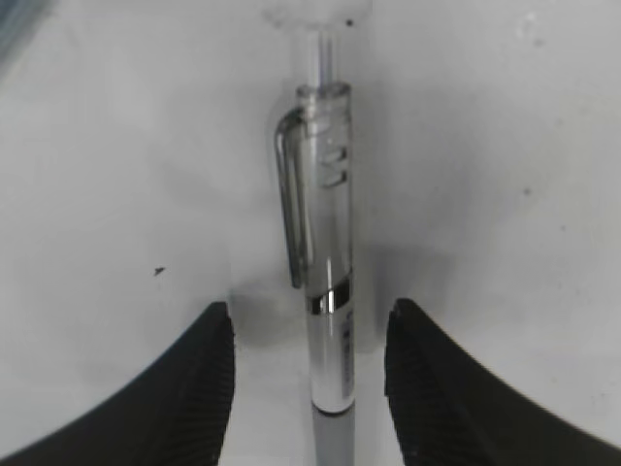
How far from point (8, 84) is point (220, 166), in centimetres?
4.4 cm or so.
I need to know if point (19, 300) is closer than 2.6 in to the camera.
no
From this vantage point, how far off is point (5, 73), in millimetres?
It's 95 mm away.
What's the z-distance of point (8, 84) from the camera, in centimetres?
Estimated at 9.6 cm.
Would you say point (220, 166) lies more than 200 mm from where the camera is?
no
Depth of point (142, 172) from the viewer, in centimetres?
10.5 cm.
